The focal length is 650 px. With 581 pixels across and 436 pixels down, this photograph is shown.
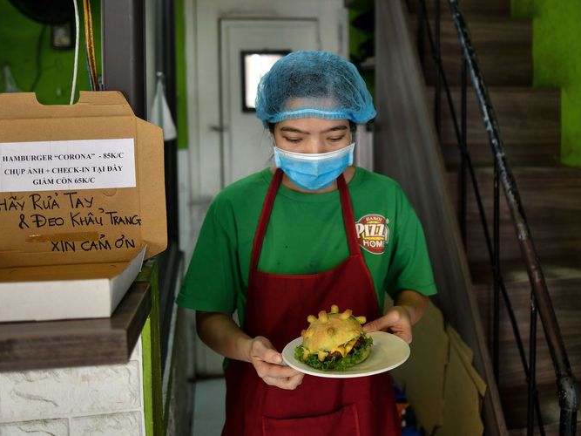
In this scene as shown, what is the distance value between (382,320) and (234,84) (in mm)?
3478

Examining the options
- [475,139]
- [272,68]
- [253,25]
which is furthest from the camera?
[253,25]

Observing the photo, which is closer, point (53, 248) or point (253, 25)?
point (53, 248)

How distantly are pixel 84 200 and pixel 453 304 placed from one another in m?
1.94

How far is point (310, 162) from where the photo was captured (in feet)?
5.25

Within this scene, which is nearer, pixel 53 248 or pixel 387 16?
pixel 53 248

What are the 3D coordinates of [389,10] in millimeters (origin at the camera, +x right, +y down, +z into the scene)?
(542, -1134, 3527)

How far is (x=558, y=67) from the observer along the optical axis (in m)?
3.48

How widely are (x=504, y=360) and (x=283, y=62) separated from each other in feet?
5.36

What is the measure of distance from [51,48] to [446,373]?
343 cm

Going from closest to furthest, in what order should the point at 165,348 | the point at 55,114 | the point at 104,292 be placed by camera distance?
the point at 104,292 < the point at 55,114 < the point at 165,348

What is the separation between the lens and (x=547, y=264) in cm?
300

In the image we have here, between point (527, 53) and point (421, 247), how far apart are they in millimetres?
2501

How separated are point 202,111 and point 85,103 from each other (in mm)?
3717

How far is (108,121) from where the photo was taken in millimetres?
1054

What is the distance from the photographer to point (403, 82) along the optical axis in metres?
3.30

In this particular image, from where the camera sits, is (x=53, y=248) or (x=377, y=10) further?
(x=377, y=10)

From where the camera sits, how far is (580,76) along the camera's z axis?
3270 millimetres

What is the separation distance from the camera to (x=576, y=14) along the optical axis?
3.28 m

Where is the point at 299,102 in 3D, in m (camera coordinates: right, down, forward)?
(0.02, -0.29, 1.62)

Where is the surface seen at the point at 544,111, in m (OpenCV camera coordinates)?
(1.36, -0.57, 3.44)

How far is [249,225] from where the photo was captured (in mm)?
1641

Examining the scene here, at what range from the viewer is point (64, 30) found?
444 cm
